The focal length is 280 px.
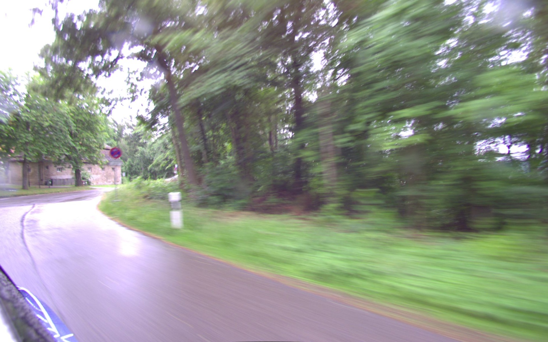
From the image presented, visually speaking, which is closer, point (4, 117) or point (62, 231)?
point (62, 231)

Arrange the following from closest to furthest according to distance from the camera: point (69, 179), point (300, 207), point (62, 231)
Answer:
point (62, 231)
point (300, 207)
point (69, 179)

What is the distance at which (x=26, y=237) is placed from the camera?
26.2ft

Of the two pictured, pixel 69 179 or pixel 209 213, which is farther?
pixel 69 179

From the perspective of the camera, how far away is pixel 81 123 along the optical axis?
38.6 metres

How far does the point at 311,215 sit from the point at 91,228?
7371mm

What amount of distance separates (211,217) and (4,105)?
37.1 m

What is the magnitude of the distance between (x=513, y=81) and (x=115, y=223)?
11.8 meters

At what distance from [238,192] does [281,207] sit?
6.25 feet

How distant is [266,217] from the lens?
1102cm

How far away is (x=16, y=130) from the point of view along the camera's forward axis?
3309cm

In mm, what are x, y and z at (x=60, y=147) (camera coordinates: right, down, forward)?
(-25343, -2667, 34543)

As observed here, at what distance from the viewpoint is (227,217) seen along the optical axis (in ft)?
32.8

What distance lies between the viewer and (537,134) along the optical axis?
41.0 feet

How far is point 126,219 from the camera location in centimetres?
974

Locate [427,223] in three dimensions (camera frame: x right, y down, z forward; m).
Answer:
(4.10, 1.37, 7.41)

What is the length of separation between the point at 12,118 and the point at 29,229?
28230 mm

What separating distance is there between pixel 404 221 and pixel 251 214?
6.14 meters

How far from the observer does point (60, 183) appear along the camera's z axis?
4570 cm

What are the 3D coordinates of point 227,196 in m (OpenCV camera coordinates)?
(-1.71, 1.05, 11.48)

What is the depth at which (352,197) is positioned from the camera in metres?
9.25

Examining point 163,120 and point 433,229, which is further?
point 163,120

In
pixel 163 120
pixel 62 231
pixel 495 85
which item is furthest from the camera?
pixel 163 120
